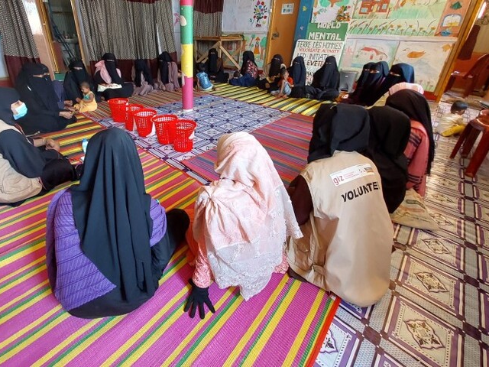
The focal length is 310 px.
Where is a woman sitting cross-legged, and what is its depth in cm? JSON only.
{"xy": [341, 212], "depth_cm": 124.9}
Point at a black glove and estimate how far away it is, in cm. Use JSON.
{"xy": [198, 301], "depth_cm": 132.9}
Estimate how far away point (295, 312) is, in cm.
134.1
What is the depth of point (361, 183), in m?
1.279
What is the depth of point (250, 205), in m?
1.181
